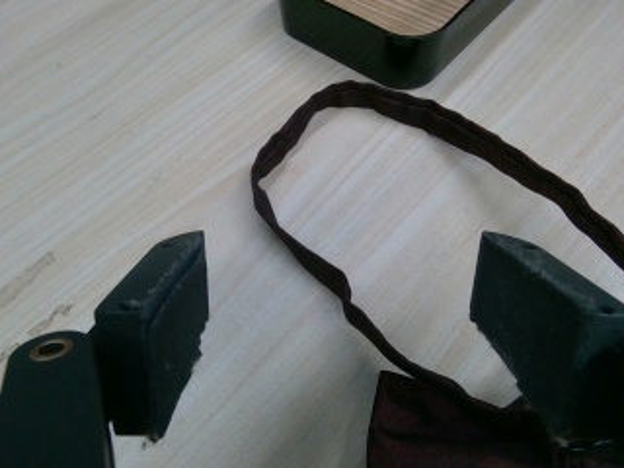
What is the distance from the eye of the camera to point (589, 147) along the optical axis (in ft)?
0.605

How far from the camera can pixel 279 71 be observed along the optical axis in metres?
0.219

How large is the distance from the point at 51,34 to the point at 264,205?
18.7 centimetres

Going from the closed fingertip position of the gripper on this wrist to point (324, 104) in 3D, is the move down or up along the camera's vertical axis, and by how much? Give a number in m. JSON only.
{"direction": "up", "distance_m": 0.070}

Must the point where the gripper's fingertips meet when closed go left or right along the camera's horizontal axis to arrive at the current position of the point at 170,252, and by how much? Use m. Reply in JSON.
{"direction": "left", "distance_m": 0.037}

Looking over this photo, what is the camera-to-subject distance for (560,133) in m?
0.189

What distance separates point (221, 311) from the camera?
159 millimetres

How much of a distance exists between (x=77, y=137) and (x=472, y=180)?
188 mm

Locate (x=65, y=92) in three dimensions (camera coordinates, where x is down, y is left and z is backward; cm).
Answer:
(-7.6, 13.2, -22.3)

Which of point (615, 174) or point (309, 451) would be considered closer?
point (309, 451)

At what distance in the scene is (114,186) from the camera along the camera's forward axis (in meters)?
0.191

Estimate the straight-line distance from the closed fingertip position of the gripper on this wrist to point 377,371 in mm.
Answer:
53

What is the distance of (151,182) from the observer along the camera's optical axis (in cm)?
19.0

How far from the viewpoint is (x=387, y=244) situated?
0.168 meters

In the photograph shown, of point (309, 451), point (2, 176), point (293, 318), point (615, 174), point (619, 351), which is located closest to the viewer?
point (619, 351)

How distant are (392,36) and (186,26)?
12.7cm

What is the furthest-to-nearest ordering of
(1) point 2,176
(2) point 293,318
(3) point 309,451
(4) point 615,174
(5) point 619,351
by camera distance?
(1) point 2,176 > (4) point 615,174 > (2) point 293,318 > (3) point 309,451 > (5) point 619,351

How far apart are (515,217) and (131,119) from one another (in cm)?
18.3

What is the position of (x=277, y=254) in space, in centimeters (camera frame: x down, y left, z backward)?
(0.8, 1.4, -16.9)

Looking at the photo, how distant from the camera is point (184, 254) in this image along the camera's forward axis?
3.38 inches

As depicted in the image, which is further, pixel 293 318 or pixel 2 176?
pixel 2 176

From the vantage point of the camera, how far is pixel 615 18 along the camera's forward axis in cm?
22.2

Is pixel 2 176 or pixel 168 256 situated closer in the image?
pixel 168 256

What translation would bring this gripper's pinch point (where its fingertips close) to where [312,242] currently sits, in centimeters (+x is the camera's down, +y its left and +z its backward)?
(-0.4, 0.7, -5.7)

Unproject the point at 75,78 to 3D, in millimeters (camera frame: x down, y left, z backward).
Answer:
(-85, 129, -227)

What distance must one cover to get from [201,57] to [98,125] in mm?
66

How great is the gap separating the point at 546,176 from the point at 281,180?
111 millimetres
